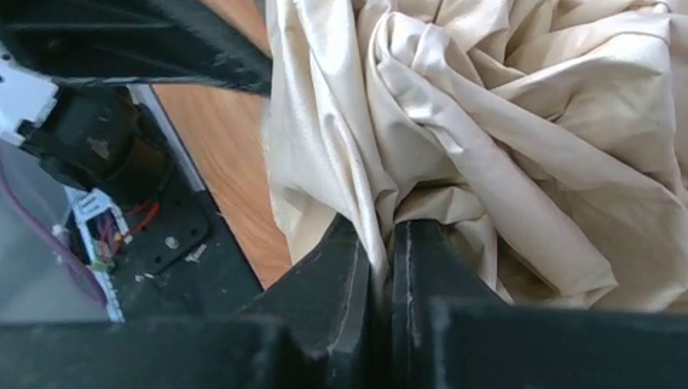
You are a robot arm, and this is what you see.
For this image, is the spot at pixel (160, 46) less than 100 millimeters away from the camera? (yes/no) no
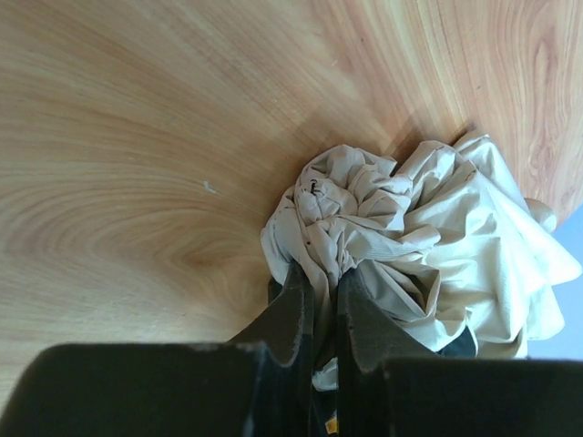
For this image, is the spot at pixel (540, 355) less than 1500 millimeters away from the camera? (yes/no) yes
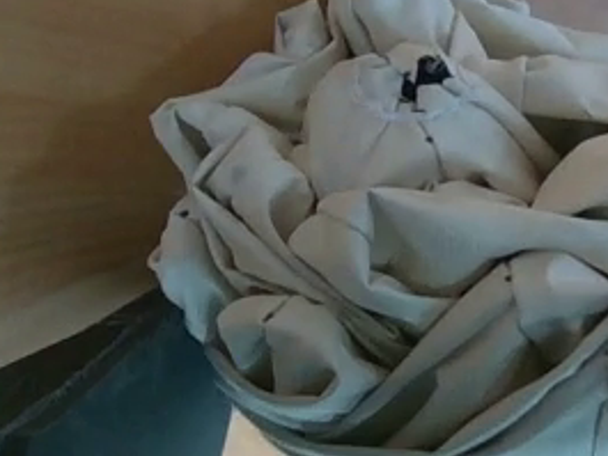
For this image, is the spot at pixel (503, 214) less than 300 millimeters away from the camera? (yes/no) yes
